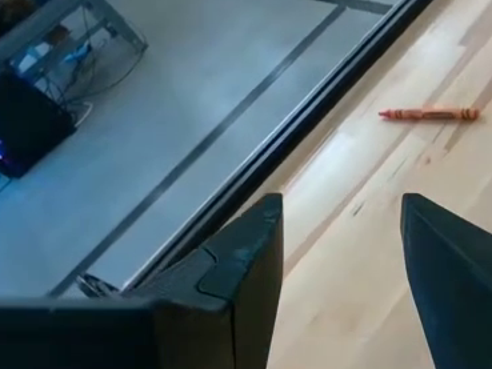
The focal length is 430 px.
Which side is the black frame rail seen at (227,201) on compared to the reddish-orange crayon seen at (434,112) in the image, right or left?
left

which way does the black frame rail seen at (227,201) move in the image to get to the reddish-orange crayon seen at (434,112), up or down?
up

